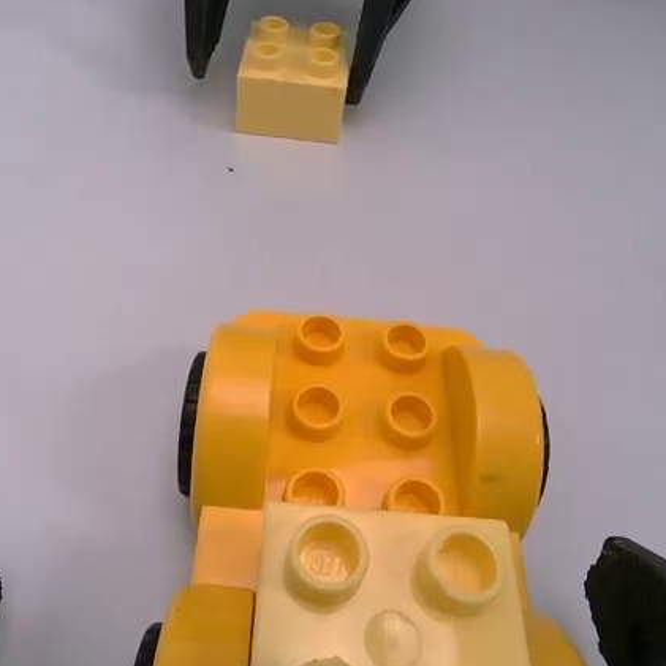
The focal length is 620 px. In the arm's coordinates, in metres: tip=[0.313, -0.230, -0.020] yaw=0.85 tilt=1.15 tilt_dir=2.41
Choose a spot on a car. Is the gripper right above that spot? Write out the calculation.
Car: at (364, 385)
Where the gripper would land: (290, 570)
Offset right in the picture ≈ 0.013 m
Offset up in the picture ≈ 0.032 m
Picture right, in the arm's axes = (cos(yaw), sin(yaw)) = (cos(0.85), sin(0.85)) = (0.660, 0.751)
Picture up, in the arm's axes = (-sin(yaw), cos(yaw)) = (-0.751, 0.660)
Move = offset right × picture right + offset up × picture up = 0.013 × (0.660, 0.751) + 0.032 × (-0.751, 0.660) = (-0.015, 0.031) m
New position = tip + move = (0.313, -0.230) + (-0.015, 0.031) = (0.298, -0.199) m
Distance to move = √((-0.015)² + 0.031²) = 0.034 m
Lined up (within 0.02 m)? 0.034 ≥ 0.02, so no
